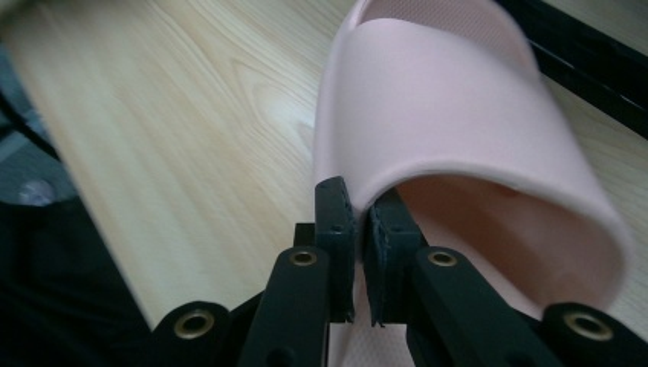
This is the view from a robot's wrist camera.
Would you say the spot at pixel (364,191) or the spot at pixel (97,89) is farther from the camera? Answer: The spot at pixel (97,89)
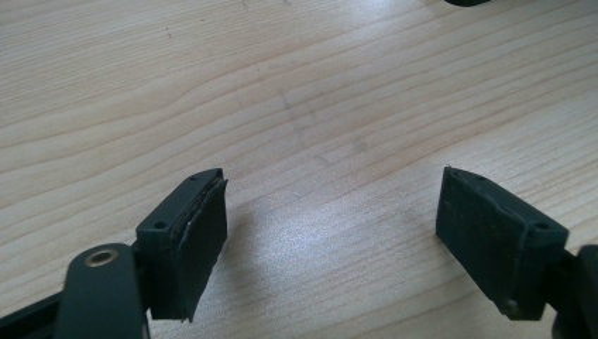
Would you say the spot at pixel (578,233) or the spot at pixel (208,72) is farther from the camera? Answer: The spot at pixel (208,72)
